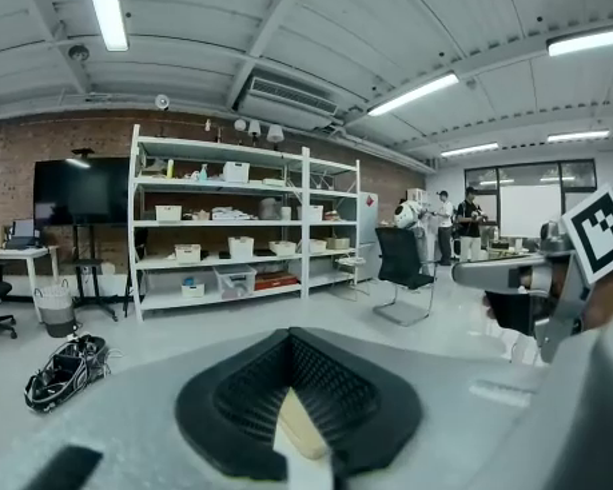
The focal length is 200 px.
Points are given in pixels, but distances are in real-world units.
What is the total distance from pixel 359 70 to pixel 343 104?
0.844 meters

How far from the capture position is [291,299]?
2700 mm

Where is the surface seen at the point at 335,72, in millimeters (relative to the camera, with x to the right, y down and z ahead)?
(443, -2216, 2086)

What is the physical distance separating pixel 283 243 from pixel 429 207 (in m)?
5.077

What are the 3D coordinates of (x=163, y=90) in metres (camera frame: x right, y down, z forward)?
(-1.963, -2.168, 1.911)

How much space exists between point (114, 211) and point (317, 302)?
2.670 meters

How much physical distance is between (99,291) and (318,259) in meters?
3.318

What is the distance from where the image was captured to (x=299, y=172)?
3.229 meters

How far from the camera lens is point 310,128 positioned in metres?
3.128

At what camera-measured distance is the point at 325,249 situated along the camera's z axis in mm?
2942

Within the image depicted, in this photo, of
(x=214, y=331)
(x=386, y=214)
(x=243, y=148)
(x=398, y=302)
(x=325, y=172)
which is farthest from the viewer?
(x=386, y=214)

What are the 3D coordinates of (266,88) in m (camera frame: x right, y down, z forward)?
(-0.460, -1.953, 2.052)

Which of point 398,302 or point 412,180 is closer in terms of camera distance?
point 398,302

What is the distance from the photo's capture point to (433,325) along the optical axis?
203.2 cm

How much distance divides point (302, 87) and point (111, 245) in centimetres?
334.7

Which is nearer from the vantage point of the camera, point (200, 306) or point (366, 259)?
point (200, 306)

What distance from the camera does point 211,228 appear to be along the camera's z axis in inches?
100.26

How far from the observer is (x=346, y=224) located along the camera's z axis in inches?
130.74

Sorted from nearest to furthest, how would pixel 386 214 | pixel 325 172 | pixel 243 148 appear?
pixel 243 148 < pixel 325 172 < pixel 386 214

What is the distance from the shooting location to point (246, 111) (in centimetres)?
245.1

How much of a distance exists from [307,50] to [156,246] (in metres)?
3.016

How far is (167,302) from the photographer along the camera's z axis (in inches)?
72.90
